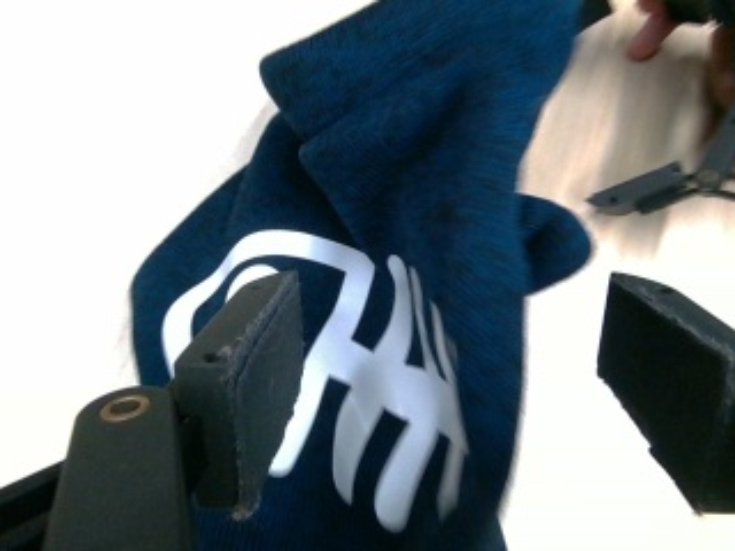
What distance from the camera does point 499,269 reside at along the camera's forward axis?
137 mm

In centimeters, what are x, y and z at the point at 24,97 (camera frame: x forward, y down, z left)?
(22.9, -7.7, 14.9)

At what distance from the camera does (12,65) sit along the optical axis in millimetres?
233

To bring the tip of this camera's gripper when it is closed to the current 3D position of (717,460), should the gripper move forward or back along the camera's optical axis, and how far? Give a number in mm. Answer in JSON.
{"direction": "back", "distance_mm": 44}

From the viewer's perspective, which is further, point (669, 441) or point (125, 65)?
point (125, 65)

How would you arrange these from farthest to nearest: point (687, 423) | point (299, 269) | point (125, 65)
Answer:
point (125, 65) > point (299, 269) > point (687, 423)

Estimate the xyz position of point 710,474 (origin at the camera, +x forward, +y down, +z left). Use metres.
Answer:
(0.069, 0.029, -0.051)

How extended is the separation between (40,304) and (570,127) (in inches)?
9.86

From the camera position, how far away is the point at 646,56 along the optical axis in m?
0.255

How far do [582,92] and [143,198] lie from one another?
0.721 ft

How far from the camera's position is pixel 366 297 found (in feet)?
0.690

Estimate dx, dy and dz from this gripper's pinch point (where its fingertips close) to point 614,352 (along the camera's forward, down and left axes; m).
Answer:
(-0.015, 0.008, -0.031)

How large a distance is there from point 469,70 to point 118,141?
15.5 cm

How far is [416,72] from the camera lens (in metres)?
0.178

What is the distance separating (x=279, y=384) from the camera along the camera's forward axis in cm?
9.1

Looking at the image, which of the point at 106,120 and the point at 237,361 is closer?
the point at 237,361

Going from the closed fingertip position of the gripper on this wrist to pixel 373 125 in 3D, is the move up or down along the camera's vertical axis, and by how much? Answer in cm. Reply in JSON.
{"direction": "up", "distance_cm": 6.3}

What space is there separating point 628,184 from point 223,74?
190mm

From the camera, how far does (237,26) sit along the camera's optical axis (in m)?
0.247

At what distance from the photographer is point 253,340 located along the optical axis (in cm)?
8.0

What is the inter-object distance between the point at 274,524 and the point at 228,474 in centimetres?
13.1

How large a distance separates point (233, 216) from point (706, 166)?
0.195 m

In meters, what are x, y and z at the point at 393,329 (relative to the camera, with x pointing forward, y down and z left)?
(0.205, 0.022, -0.011)

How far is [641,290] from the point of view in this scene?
0.089 metres

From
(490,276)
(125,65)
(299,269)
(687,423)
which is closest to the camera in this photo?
(687,423)

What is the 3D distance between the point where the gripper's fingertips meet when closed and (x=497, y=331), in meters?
0.028
